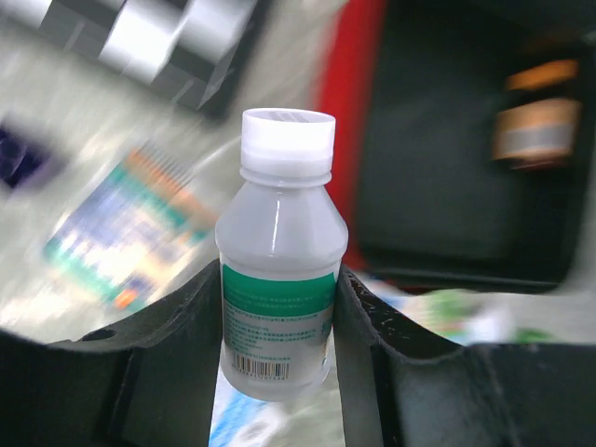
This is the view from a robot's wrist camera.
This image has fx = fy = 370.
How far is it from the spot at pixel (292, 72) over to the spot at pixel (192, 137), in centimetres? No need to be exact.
Approx. 10 centimetres.

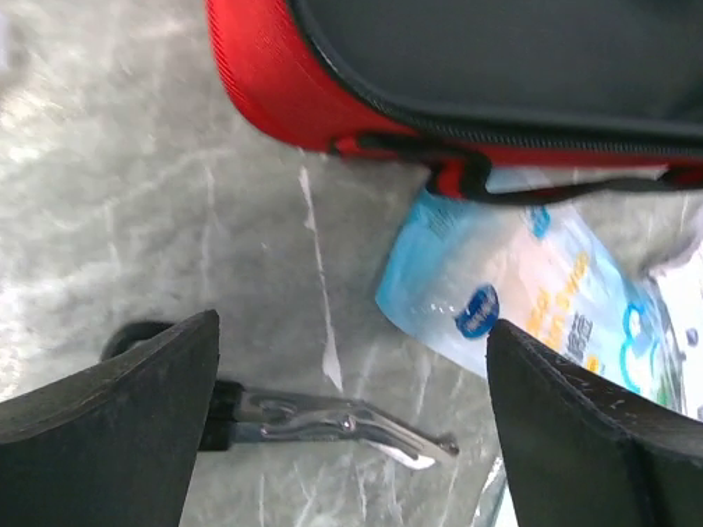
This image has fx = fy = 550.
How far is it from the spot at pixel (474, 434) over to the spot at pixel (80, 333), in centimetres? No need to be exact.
Approx. 17 centimetres.

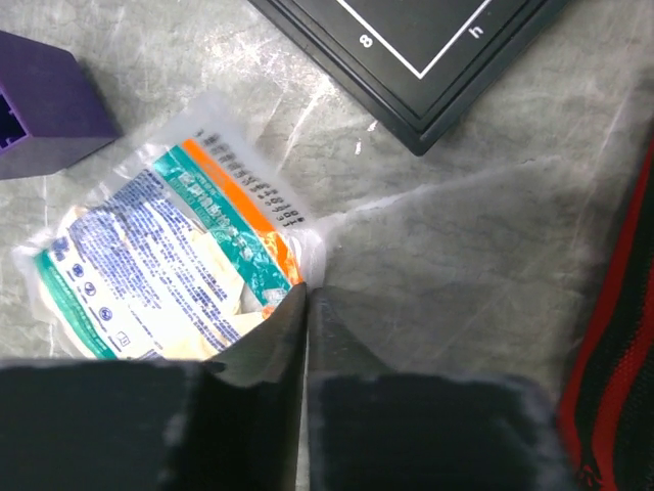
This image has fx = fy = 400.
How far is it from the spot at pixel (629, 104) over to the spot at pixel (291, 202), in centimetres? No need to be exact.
Approx. 11 centimetres.

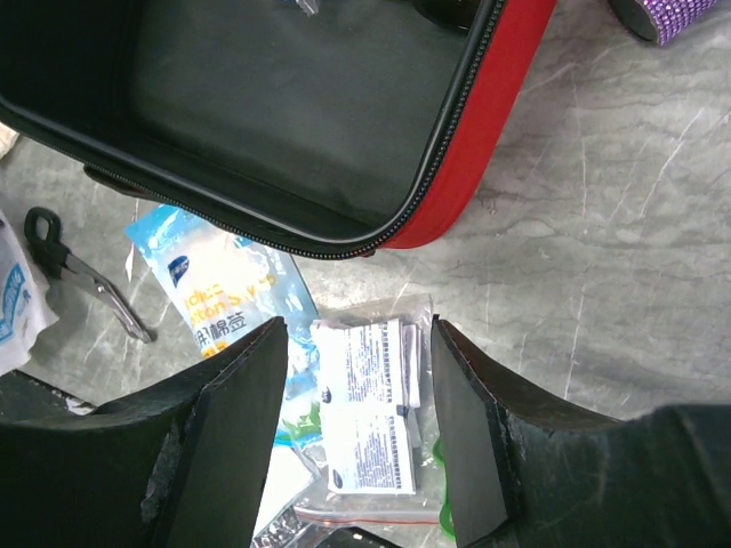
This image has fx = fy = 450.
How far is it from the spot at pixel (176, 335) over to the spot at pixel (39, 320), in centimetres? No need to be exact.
Approx. 11 centimetres.

